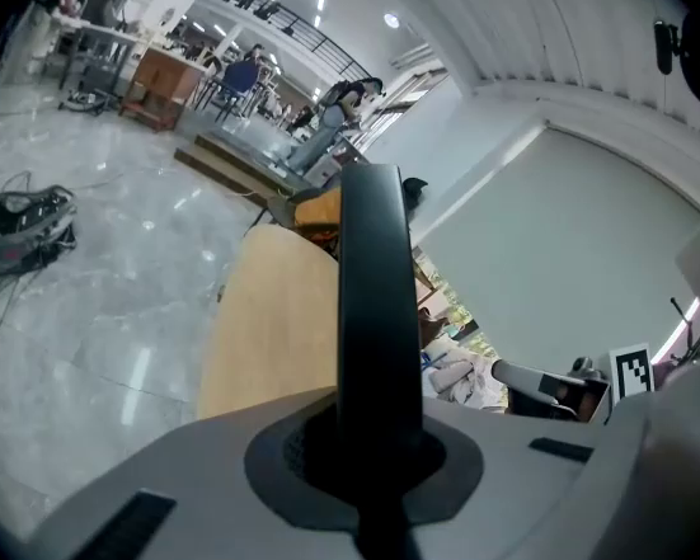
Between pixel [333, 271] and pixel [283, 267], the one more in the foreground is pixel [283, 267].
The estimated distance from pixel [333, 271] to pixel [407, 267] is 79.5 centimeters.
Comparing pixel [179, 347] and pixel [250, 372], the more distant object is pixel [179, 347].
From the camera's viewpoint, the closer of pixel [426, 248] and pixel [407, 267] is pixel [407, 267].
